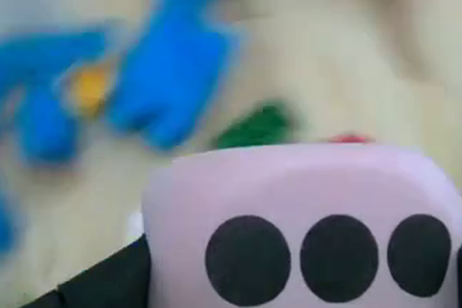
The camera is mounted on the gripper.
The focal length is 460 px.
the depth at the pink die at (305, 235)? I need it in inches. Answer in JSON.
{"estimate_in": 3.5}
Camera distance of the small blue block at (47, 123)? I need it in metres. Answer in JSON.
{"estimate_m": 0.320}
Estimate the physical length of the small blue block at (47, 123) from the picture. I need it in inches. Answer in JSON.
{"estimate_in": 2.2}
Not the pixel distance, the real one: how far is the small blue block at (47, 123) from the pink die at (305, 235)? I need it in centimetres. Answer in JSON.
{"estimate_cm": 28.4}
